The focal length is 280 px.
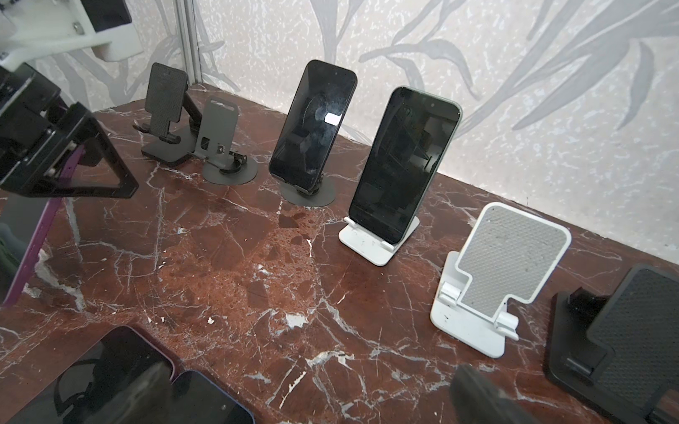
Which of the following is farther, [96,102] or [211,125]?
[96,102]

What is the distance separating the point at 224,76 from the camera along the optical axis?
69.6 centimetres

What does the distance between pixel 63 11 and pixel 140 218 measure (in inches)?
8.12

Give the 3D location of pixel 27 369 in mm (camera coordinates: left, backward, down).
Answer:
(240, -190, 113)

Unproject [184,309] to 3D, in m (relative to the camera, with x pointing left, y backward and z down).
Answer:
(0.146, -0.250, 0.085)

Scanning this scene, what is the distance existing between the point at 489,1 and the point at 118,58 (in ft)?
1.539

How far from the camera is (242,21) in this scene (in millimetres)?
604

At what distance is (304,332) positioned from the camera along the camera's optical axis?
25.8 centimetres

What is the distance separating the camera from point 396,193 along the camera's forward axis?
311 mm

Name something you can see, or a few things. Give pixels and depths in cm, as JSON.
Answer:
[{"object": "dark phone", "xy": [17, 245], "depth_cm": 18.8}, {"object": "empty black phone stand", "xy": [166, 106], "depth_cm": 39.0}]

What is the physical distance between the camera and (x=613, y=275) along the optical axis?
397mm

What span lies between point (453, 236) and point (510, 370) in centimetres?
16.2

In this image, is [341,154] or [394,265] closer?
[394,265]

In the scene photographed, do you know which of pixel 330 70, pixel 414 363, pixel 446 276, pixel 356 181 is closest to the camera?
pixel 414 363

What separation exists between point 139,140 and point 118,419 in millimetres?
501

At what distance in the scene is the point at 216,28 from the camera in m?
0.641

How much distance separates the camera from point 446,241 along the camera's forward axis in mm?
388

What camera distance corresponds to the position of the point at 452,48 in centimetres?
47.0
